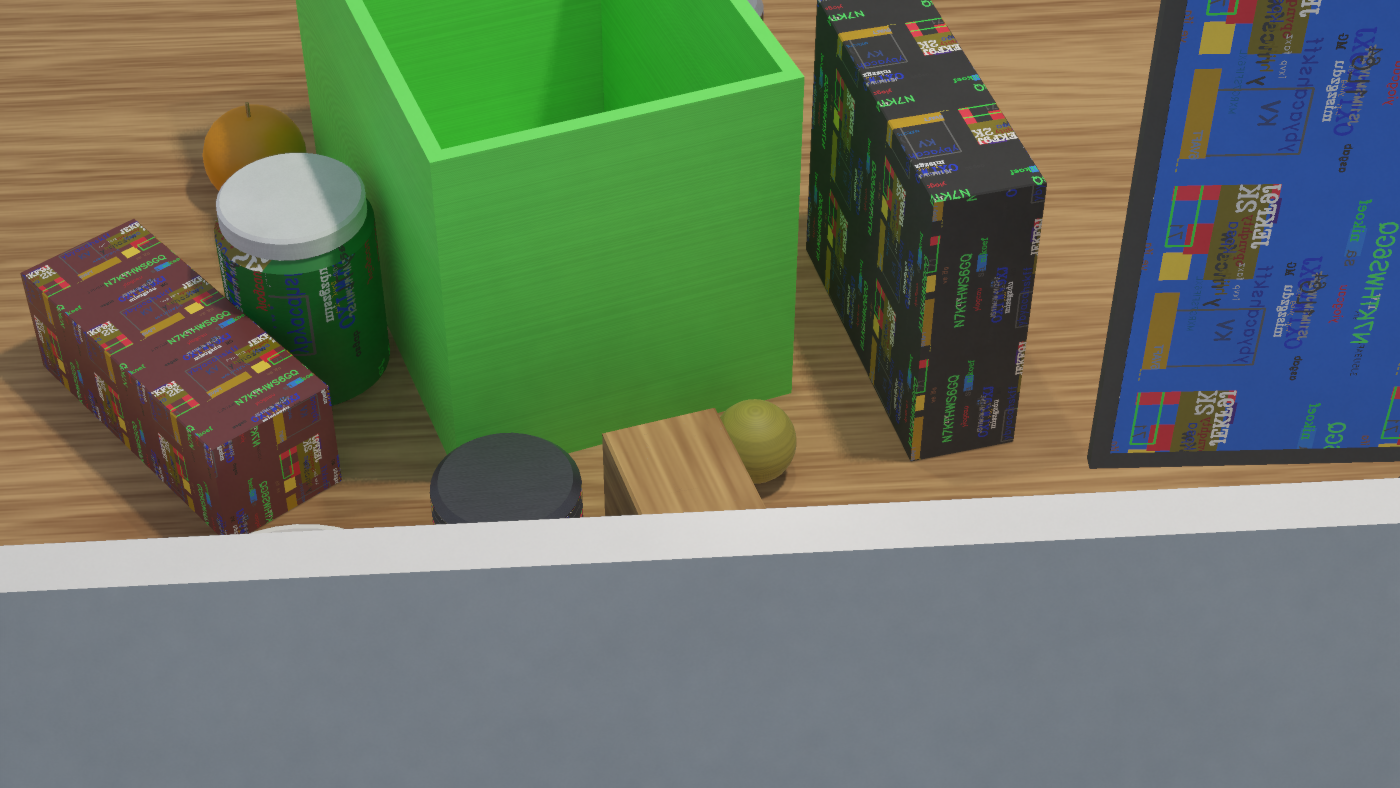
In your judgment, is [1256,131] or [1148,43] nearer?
[1256,131]

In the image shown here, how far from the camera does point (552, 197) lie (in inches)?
46.37

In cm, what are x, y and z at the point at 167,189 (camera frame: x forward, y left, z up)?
(147.8, 33.9, 13.0)

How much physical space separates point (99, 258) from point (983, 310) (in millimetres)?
498

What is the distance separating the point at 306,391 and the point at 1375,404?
1.796 feet

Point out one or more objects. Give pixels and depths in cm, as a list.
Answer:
- box (184,378): 123.9 cm

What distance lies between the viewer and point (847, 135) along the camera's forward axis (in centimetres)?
130.1

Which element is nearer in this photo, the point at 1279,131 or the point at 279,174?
the point at 1279,131

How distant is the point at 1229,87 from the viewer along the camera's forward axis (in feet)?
3.279

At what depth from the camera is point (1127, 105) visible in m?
1.549

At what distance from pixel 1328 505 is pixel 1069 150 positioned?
796mm

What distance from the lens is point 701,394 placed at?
4.301 feet

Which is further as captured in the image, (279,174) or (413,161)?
(279,174)

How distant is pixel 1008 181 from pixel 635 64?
0.335 meters

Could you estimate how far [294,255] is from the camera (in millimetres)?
1248

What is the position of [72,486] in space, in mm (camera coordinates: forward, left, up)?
(1280, 346, -51)

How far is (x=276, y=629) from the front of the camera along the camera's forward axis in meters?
0.731

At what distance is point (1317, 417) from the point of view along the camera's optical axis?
113.5 cm
